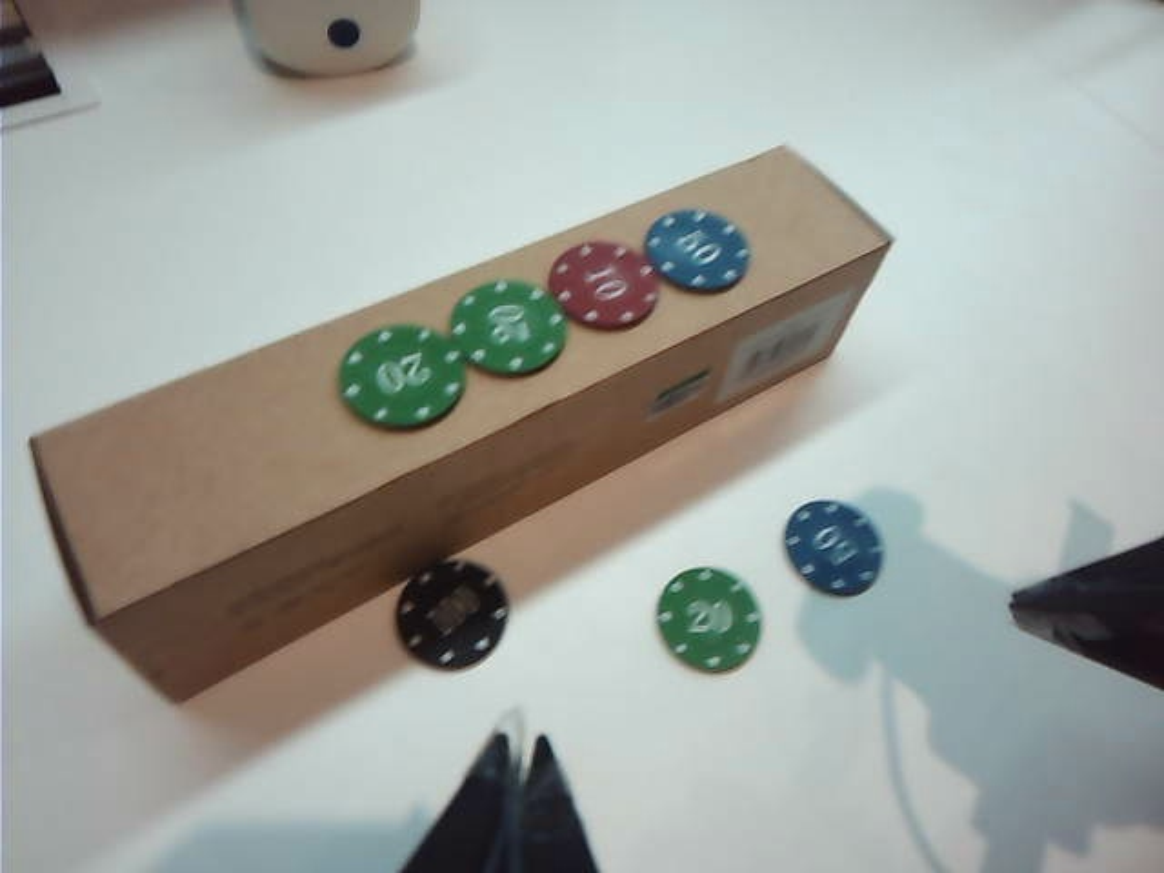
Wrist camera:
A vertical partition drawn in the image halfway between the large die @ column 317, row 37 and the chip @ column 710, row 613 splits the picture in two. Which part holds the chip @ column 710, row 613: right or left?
right

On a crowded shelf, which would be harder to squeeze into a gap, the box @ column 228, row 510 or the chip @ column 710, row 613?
the box

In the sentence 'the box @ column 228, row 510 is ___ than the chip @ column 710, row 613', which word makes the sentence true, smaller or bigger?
bigger

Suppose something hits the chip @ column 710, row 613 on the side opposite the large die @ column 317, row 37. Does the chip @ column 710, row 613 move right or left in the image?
left

